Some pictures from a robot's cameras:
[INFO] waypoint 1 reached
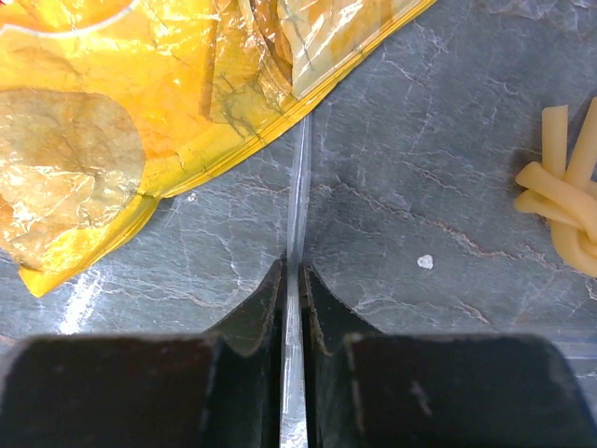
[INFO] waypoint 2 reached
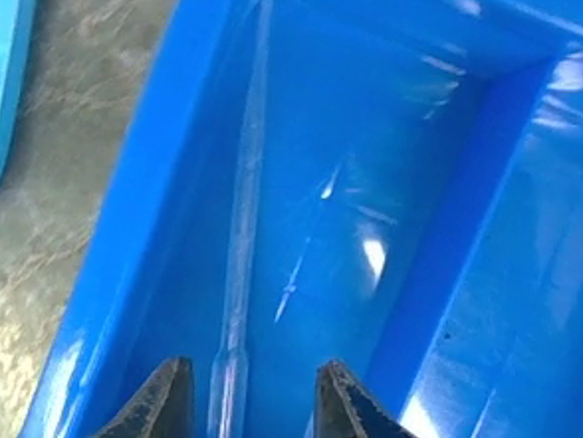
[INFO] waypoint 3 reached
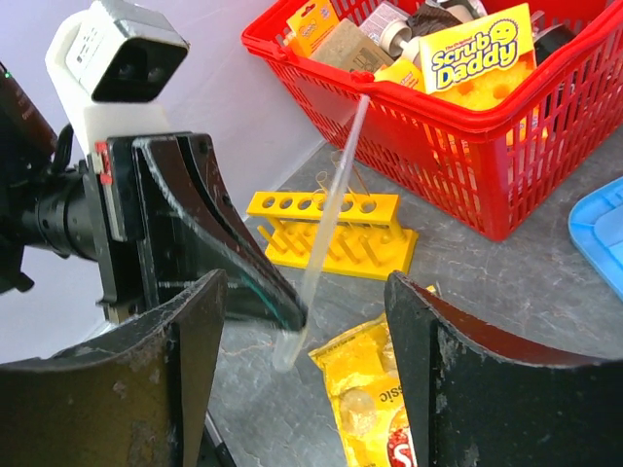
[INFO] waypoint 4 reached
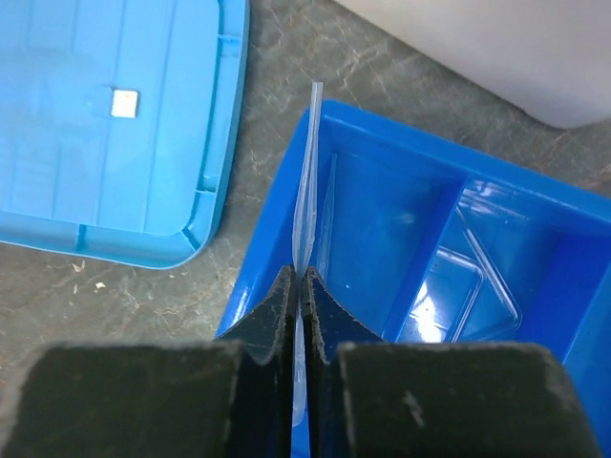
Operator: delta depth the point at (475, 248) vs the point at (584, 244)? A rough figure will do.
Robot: 4 cm.
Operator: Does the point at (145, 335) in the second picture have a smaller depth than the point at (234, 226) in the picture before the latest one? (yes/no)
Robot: No.
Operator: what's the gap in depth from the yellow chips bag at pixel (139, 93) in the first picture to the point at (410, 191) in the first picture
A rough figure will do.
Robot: 2 cm.
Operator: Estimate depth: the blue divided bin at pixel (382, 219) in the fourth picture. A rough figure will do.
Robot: 26 cm.
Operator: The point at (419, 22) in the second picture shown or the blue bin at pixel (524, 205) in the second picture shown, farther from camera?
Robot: The blue bin at pixel (524, 205) in the second picture shown.
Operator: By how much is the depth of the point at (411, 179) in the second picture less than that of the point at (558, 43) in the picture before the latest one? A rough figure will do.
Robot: 14 cm.
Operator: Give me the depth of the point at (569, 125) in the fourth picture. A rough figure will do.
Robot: 24 cm.
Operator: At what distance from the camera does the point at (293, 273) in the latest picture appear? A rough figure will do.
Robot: 14 cm.
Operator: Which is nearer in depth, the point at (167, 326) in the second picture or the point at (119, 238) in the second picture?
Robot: The point at (119, 238) in the second picture.
